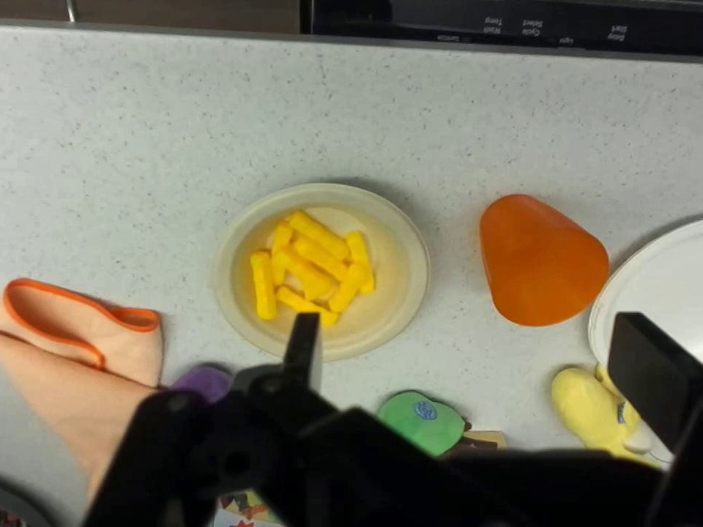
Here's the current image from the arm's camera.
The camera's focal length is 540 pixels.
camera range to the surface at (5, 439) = 51 cm
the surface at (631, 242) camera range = 44 cm
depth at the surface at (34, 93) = 34 cm
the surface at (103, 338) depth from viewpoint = 44 cm
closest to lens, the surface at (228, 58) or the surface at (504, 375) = The surface at (228, 58)
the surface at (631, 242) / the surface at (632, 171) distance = 7 cm
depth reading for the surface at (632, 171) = 40 cm
